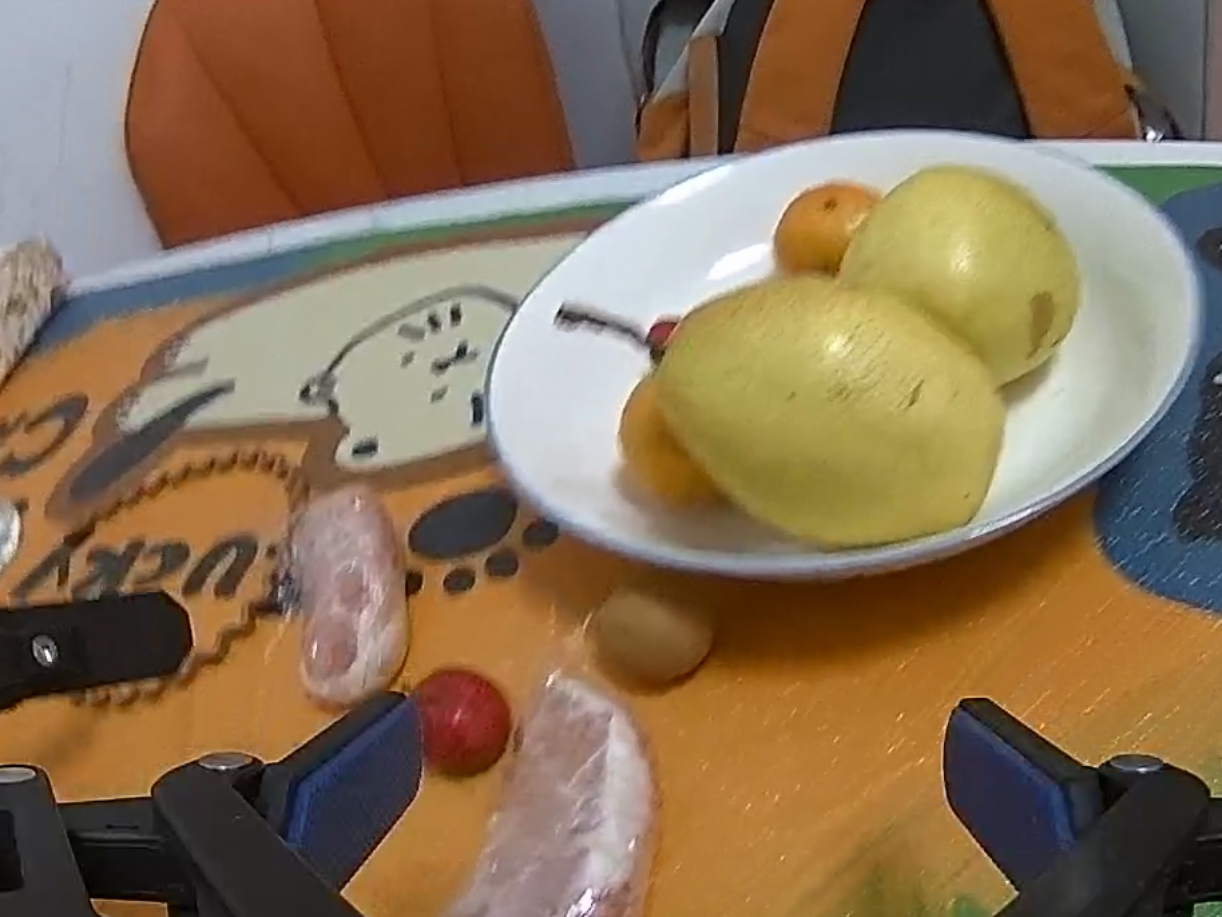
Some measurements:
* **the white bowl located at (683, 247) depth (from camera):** 35 cm.
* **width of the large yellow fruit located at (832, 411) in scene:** 8 cm.
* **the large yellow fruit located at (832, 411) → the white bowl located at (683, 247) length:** 16 cm.
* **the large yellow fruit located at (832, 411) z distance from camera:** 21 cm.
